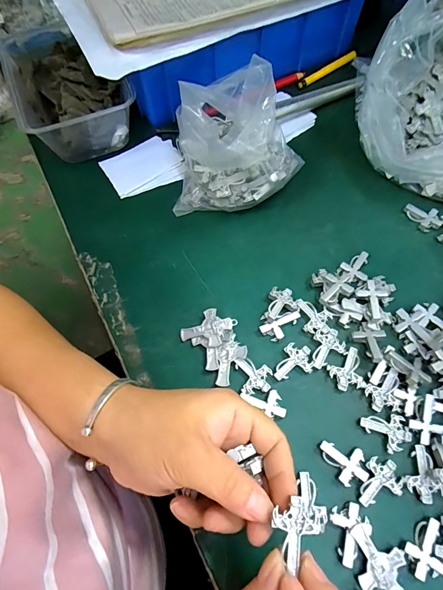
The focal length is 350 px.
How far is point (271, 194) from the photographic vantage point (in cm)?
33.7

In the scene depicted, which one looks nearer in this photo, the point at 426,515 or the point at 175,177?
the point at 426,515

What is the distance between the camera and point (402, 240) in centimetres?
32.3

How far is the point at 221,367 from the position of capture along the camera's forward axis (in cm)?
27.3

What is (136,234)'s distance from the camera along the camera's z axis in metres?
0.337

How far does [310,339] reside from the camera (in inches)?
11.25

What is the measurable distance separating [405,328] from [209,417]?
0.588 feet

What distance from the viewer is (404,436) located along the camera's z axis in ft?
0.815

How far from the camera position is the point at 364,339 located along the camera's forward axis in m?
0.278

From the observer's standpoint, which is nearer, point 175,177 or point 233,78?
point 233,78

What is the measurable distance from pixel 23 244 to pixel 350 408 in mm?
1324

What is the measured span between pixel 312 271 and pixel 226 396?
0.149 m

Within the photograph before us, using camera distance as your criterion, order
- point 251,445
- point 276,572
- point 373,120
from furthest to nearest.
point 373,120
point 251,445
point 276,572

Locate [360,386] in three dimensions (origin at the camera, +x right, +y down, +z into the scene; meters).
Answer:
(0.105, 0.069, 0.264)

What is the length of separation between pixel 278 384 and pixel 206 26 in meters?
0.318

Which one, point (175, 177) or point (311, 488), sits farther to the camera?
point (175, 177)

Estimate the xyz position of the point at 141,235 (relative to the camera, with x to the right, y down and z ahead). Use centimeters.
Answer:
(-7.7, -5.7, 33.5)

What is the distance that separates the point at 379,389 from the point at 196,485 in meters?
0.158

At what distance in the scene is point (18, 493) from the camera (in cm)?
18.2

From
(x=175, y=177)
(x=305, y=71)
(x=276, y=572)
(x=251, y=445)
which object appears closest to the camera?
(x=276, y=572)

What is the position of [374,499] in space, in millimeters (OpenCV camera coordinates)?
(103, 138, 235)

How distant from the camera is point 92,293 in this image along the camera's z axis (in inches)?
12.14

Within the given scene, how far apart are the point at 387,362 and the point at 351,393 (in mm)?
37
